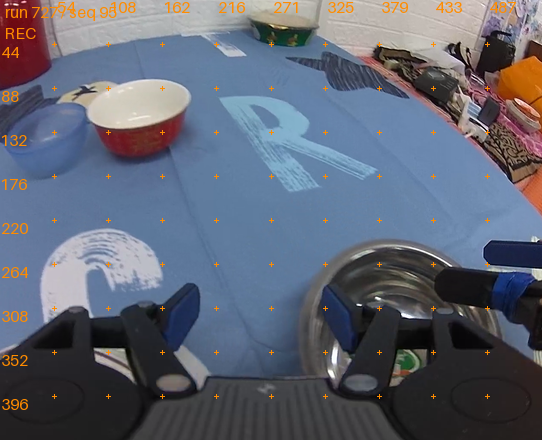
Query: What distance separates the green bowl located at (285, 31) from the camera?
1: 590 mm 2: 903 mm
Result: 1: 590 mm
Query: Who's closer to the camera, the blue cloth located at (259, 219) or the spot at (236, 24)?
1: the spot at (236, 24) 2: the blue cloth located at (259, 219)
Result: 2: the blue cloth located at (259, 219)
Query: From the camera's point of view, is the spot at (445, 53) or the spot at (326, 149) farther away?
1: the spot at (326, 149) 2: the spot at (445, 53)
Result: 2: the spot at (445, 53)
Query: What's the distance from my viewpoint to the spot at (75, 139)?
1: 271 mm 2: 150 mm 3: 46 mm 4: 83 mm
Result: 1: 271 mm
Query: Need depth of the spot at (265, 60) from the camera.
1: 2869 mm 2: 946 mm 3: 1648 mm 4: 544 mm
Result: 4: 544 mm
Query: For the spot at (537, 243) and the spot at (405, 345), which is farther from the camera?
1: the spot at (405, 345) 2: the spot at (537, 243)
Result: 2: the spot at (537, 243)
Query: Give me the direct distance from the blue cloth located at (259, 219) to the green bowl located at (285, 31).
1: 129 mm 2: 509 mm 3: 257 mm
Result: 2: 509 mm
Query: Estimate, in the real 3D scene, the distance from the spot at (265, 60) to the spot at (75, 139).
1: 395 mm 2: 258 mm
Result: 1: 395 mm
